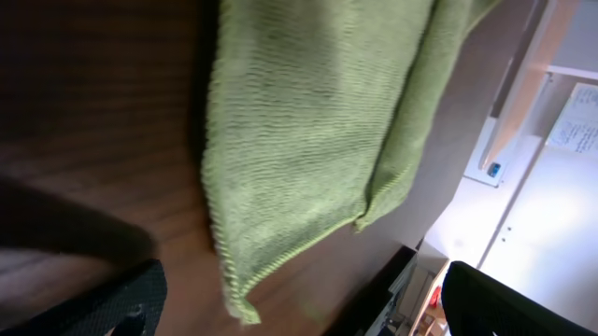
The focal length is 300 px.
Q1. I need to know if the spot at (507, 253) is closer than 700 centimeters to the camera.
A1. Yes

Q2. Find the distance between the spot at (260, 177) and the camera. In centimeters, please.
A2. I'd say 12.1 centimeters.

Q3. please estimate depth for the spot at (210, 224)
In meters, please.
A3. Maybe 0.118 meters.

